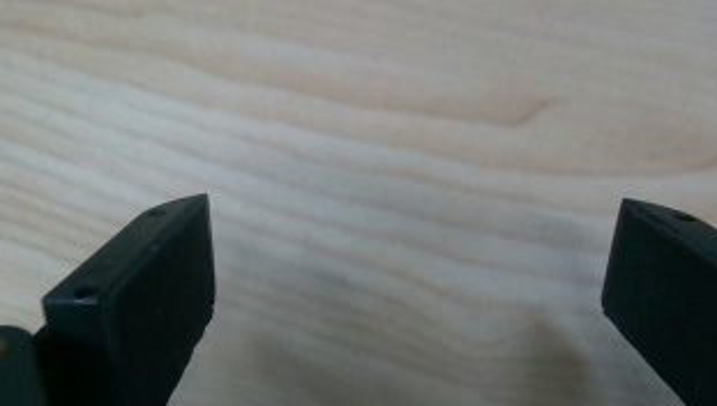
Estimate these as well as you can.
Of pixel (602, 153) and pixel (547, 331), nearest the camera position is pixel (547, 331).
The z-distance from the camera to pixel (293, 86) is 153 mm.
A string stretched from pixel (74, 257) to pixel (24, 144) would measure 44 mm.
